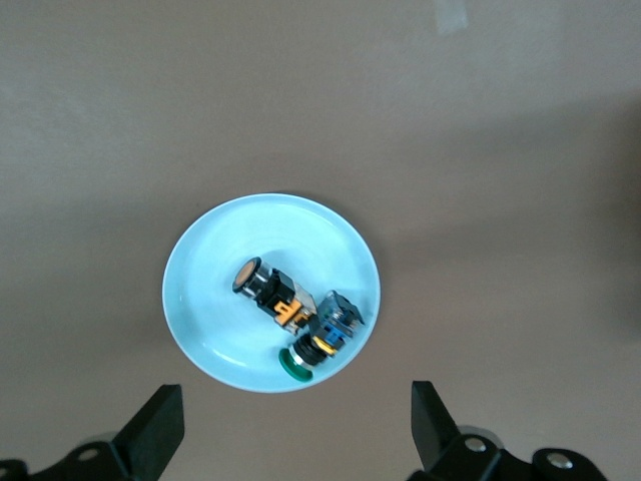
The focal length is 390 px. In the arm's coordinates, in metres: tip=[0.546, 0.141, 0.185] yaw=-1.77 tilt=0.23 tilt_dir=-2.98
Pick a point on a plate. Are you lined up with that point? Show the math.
Plate: pixel (205, 301)
Where the gripper would land: (294, 253)
Gap right in the image ≈ -0.080 m
Gap up in the image ≈ -0.042 m
Image right, in the arm's axes = (cos(yaw), sin(yaw)) = (cos(-1.77), sin(-1.77)) = (-0.198, -0.980)
Image up, in the arm's axes = (-sin(yaw), cos(yaw)) = (0.980, -0.198)
Move = gap right × image right + gap up × image up = -0.080 × (-0.198, -0.980) + (-0.042) × (0.980, -0.198) = (-0.025, 0.087) m
New position = tip + move = (0.546, 0.141) + (-0.025, 0.087) = (0.521, 0.228) m
Length of the move = √((-0.025)² + 0.087²) = 0.091 m
Lined up (within 0.02 m)? 0.091 ≥ 0.02, so no
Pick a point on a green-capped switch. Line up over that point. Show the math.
Green-capped switch: pixel (318, 346)
Where the gripper would land: (294, 253)
Gap right in the image ≈ 0.018 m
Gap up in the image ≈ -0.070 m
Image right, in the arm's axes = (cos(yaw), sin(yaw)) = (cos(-1.77), sin(-1.77)) = (-0.198, -0.980)
Image up, in the arm's axes = (-sin(yaw), cos(yaw)) = (0.980, -0.198)
Move = gap right × image right + gap up × image up = 0.018 × (-0.198, -0.980) + (-0.070) × (0.980, -0.198) = (-0.072, -0.004) m
New position = tip + move = (0.546, 0.141) + (-0.072, -0.004) = (0.474, 0.137) m
Length of the move = √((-0.072)² + (-0.004)²) = 0.072 m
Already lined up (within 0.02 m)? 0.072 ≥ 0.02, so no
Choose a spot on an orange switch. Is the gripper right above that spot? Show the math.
Orange switch: pixel (262, 287)
Where the gripper would land: (294, 253)
Gap right in the image ≈ -0.026 m
Gap up in the image ≈ -0.014 m
Image right, in the arm's axes = (cos(yaw), sin(yaw)) = (cos(-1.77), sin(-1.77)) = (-0.198, -0.980)
Image up, in the arm's axes = (-sin(yaw), cos(yaw)) = (0.980, -0.198)
Move = gap right × image right + gap up × image up = -0.026 × (-0.198, -0.980) + (-0.014) × (0.980, -0.198) = (-0.009, 0.028) m
New position = tip + move = (0.546, 0.141) + (-0.009, 0.028) = (0.537, 0.169) m
Length of the move = √((-0.009)² + 0.028²) = 0.029 m
Lined up (within 0.02 m)? 0.029 ≥ 0.02, so no
